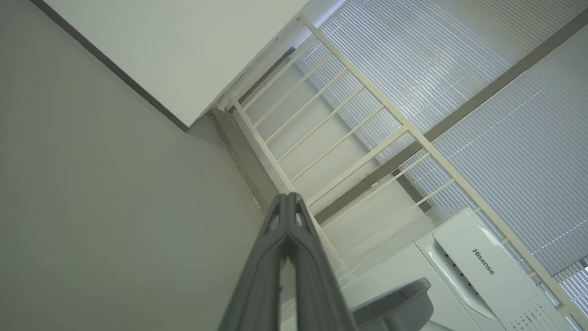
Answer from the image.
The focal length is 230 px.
Prompt: How far from the camera would you say point x=238, y=90 is in cm?
Response: 142 centimeters

Prompt: How far into the scene is point x=257, y=210, counting from the camera in cm?
Response: 137 centimeters

Prompt: If you measured from the camera, how much farther would point x=194, y=146 be than point x=93, y=90 in cm?
Response: 35 centimeters

Prompt: Which is the more faraway one, point x=310, y=174 or point x=409, y=255?
Response: Point x=310, y=174

Prompt: please estimate depth for point x=46, y=215
Use cm.
Response: 55 centimeters

Prompt: Distance of point x=310, y=174 relative to point x=409, y=255 in cm?
Response: 84 centimeters

